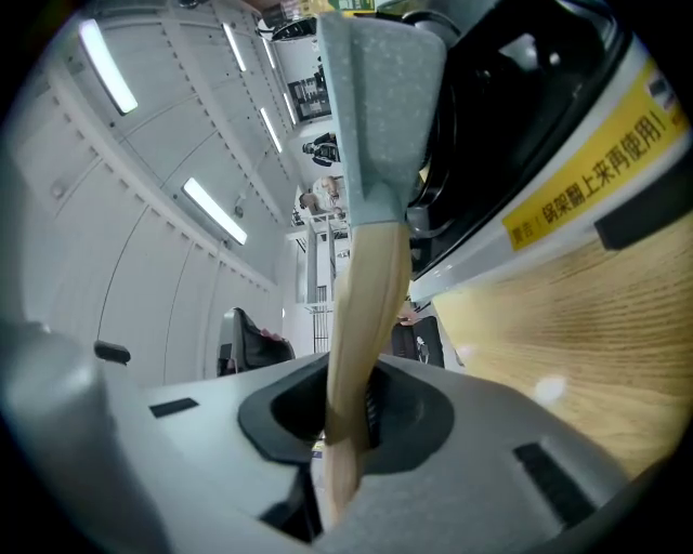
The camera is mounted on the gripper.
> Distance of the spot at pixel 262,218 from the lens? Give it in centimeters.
346.6 centimeters
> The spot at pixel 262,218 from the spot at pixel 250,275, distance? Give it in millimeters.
1558 millimeters
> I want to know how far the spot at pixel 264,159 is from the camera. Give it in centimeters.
355.6 centimeters
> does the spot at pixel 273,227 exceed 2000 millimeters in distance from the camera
yes
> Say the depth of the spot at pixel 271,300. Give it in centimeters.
345.8 centimeters
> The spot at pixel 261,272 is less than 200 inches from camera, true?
yes
